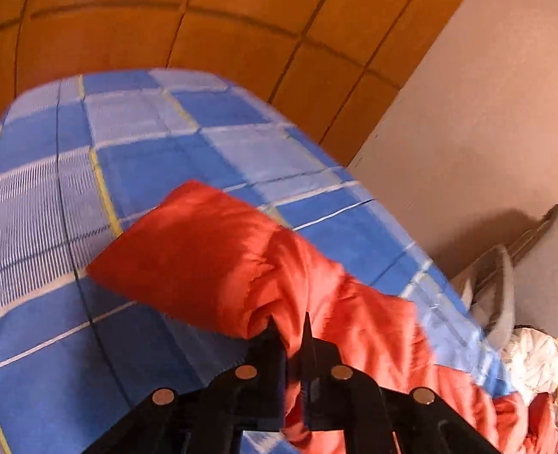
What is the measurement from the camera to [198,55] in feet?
1.903

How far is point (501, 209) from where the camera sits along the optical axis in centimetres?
91.3

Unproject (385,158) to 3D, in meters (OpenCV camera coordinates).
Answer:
(0.585, -0.392, 1.360)

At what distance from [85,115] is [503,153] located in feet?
4.699

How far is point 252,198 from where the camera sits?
1.007ft

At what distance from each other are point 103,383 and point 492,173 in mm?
1407

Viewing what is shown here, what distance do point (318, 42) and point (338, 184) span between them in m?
0.636

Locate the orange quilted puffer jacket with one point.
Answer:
(220, 260)

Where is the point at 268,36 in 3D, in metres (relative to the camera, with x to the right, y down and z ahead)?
(-0.035, -0.561, 0.633)

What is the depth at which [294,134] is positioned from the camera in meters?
0.494

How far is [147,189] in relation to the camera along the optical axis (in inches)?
9.82

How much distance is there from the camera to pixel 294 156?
42.7 cm

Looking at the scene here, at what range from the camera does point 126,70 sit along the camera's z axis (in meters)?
0.469

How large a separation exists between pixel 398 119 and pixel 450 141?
31.3 cm

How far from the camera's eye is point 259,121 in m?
0.471

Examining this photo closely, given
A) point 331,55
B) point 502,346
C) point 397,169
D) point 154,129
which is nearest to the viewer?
point 154,129

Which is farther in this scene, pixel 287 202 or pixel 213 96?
pixel 213 96

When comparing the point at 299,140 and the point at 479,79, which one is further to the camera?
the point at 479,79
